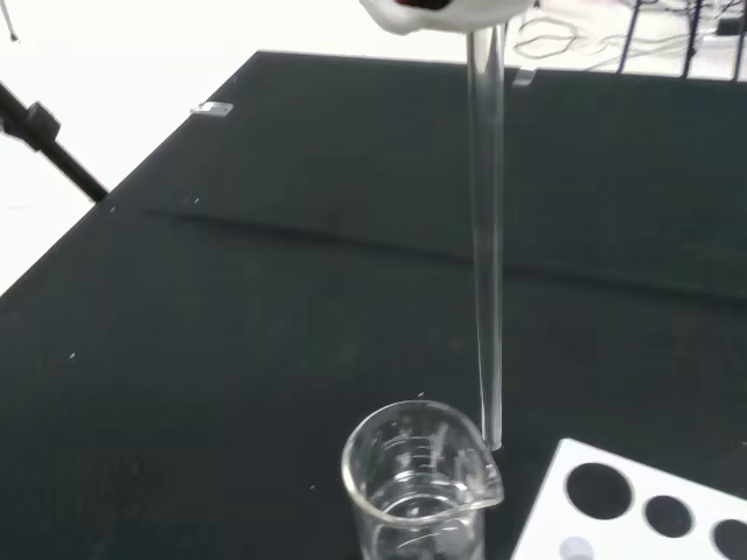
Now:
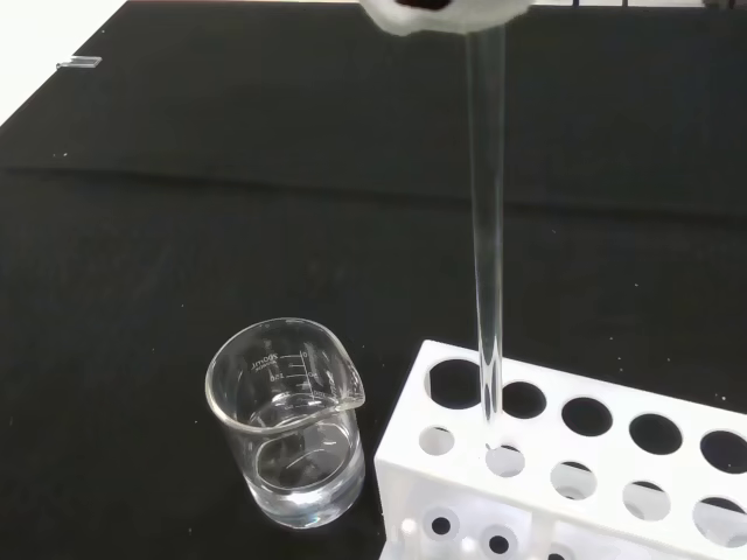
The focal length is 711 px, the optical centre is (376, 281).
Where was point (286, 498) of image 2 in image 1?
out of view
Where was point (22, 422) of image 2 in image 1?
[148, 466]
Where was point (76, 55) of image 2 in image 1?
[210, 100]
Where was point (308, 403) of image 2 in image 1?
[430, 483]
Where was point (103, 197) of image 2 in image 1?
[231, 245]
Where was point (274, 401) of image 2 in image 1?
[397, 479]
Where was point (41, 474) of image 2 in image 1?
[164, 522]
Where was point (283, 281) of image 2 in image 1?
[401, 347]
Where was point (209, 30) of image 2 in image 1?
[335, 85]
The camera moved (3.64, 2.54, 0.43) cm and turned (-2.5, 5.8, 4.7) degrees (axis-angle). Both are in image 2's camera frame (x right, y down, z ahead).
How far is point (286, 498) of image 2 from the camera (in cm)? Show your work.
Same point in image 1: out of view, so can't triangulate
Depth by eye ≈ 36.1 cm
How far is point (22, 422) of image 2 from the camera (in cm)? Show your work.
Same point in image 1: (148, 466)
Lens distortion: small
Without the rotation = (148, 466) rotated by (2.5, -5.8, -4.7) degrees = (84, 461)
Disparity in x = 84 − 22 = 62 px
Pixels from centre = 84 − 376 = -292 px
Depth = (focal length × move right − pixels from centre × move ahead) / disparity = (711 × 3.64 − (-292) × 0.43) / 62 = (2588.04 − (-125.56)) / 62 = 2713.6 / 62 = 43.8 cm
